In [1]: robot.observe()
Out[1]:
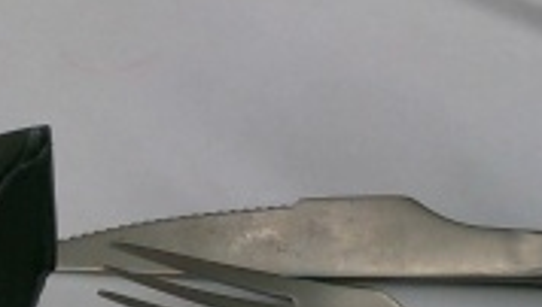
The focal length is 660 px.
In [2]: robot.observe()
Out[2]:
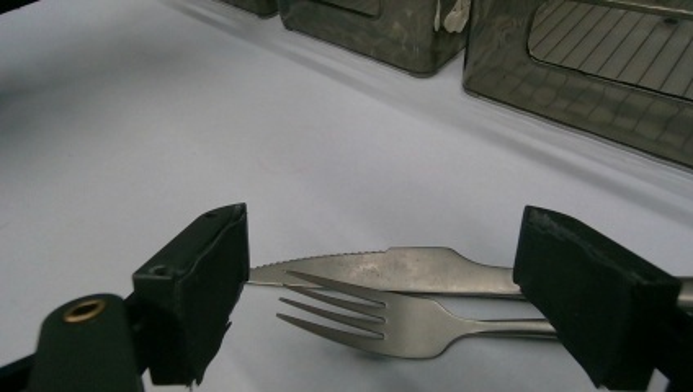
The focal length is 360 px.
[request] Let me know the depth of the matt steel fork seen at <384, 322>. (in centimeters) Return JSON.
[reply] {"estimate_cm": 13.1}
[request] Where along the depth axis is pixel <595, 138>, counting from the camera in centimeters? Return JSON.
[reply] {"estimate_cm": 17.5}
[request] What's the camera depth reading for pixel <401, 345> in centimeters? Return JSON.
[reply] {"estimate_cm": 12.5}
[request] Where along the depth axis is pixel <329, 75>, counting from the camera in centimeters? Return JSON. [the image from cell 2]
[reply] {"estimate_cm": 24.2}
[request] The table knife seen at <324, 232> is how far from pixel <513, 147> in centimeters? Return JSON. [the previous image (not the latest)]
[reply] {"estimate_cm": 5.0}
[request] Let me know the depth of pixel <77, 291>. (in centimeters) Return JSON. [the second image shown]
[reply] {"estimate_cm": 16.1}
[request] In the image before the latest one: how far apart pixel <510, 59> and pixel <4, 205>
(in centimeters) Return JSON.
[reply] {"estimate_cm": 14.1}
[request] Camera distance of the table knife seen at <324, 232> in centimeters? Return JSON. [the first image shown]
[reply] {"estimate_cm": 15.1}
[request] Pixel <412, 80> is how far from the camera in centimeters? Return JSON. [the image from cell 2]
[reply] {"estimate_cm": 22.4}
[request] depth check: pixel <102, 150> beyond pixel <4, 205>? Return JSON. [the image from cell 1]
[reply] {"estimate": true}
